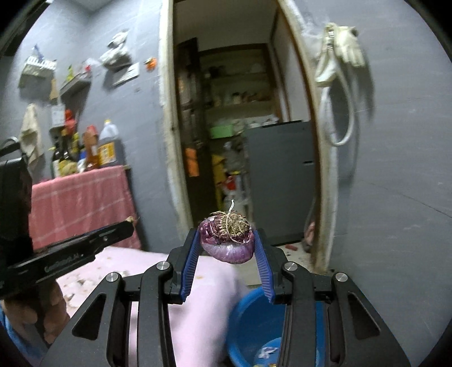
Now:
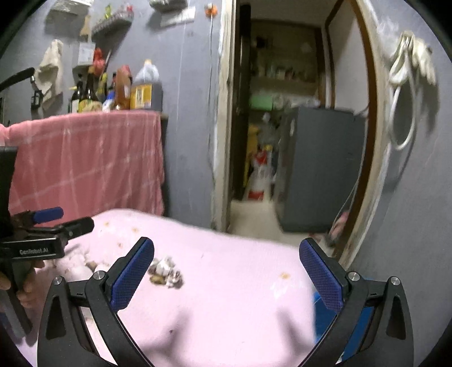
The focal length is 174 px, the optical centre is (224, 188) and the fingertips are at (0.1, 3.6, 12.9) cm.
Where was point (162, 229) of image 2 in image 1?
[127, 256]
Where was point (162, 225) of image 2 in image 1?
[127, 254]
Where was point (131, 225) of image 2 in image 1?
[107, 256]
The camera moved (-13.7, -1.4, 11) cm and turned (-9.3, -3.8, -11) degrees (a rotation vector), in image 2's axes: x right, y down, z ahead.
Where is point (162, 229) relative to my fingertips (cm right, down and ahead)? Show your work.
Same point in image 1: (127, 256)
Lens distortion: too large to triangulate
Depth: about 31.7 cm
Right of the camera: about -11.9 cm
Down from the camera: about 8.1 cm
From the fingertips = (right, down, depth) - fingertips = (-11.9, 8.1, 31.7) - (0.1, 3.6, 12.9) = (-12.0, 4.5, 18.8) cm
Between the fingers? no
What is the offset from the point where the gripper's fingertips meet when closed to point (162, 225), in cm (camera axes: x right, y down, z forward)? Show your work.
Same point in image 1: (127, 254)
Lens distortion: too large to triangulate
Depth: about 32.9 cm
Right of the camera: about -12.5 cm
Down from the camera: about 7.5 cm
From the fingertips = (right, down, depth) - fingertips = (-12.5, 7.5, 32.9) - (0.1, 3.6, 12.9) = (-12.6, 3.9, 20.0) cm
Between the fingers? no
